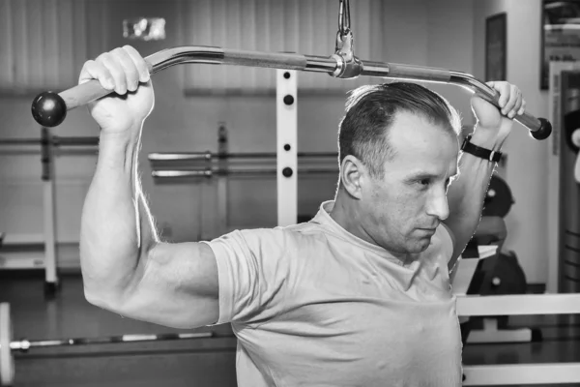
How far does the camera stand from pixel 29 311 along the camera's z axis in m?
4.75

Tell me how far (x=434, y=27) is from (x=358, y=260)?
529cm

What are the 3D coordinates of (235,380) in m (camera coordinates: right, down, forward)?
(-0.26, 0.89, 3.37)

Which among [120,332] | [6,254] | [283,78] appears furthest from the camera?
[6,254]

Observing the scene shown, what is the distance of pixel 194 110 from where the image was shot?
609 centimetres

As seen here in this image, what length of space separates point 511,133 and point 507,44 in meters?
0.65

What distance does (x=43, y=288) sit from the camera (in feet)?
18.2

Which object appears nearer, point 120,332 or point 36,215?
point 120,332

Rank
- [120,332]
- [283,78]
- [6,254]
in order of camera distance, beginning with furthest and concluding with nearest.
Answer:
[6,254] → [120,332] → [283,78]

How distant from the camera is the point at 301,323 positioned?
3.26 ft

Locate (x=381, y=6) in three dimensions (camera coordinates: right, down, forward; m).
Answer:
(0.78, -1.60, 6.05)

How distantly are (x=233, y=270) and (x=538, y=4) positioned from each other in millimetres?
4804

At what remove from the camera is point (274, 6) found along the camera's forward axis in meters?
5.94

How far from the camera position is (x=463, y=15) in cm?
592

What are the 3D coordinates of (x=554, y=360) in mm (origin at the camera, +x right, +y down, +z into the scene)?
(1359, 857, 3641)

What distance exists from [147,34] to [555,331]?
12.8 ft

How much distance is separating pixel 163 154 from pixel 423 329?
4.59 m

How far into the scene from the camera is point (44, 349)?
386 cm

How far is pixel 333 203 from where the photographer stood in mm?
1201

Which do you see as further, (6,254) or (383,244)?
(6,254)

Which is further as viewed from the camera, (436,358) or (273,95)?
(273,95)

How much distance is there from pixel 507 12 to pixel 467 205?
4.17 m

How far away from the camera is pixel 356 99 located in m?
1.15
